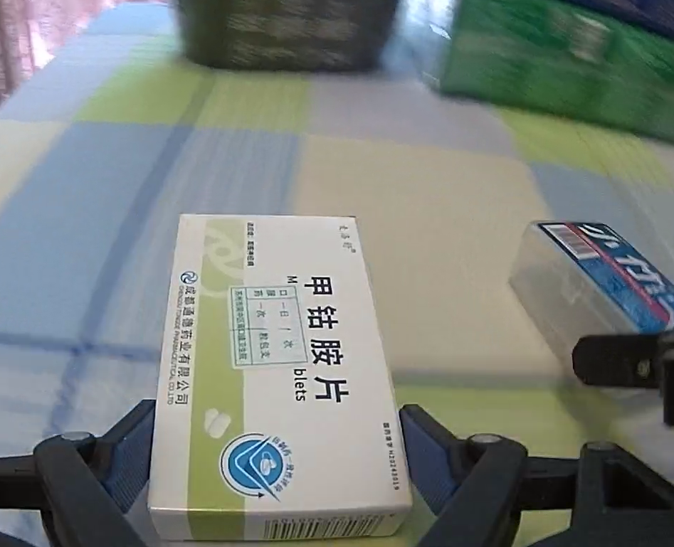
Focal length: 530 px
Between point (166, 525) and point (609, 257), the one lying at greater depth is point (609, 257).
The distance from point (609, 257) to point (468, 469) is twelve centimetres.
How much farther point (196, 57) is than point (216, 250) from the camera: nineteen centimetres.
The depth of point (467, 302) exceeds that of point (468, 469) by thirteen centimetres.
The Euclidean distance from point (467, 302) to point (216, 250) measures eleven centimetres.
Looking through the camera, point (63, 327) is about nineteen centimetres away.
